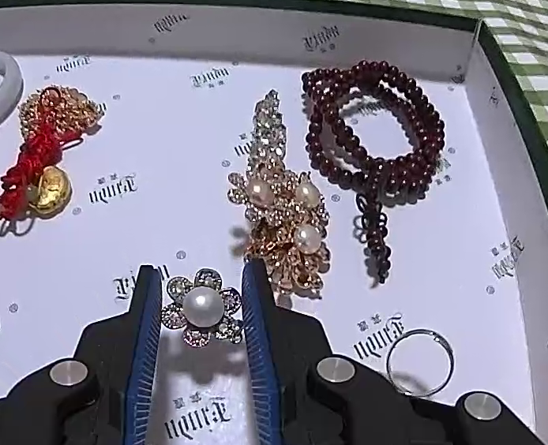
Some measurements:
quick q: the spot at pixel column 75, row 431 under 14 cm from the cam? Yes.
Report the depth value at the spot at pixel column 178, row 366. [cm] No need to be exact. Roughly 14 cm.
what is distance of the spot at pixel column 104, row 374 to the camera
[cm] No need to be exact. Roughly 8 cm.
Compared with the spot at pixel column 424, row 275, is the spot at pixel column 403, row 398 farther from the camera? No.
